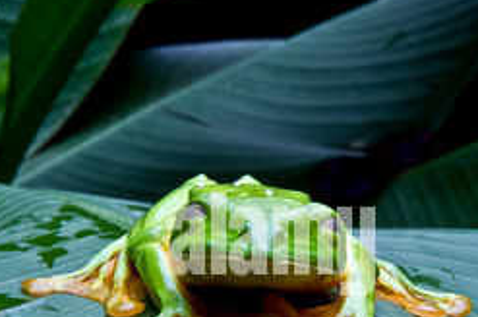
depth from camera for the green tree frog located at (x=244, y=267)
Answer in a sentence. The camera is separated from the green tree frog located at (x=244, y=267) by 17.3 cm.
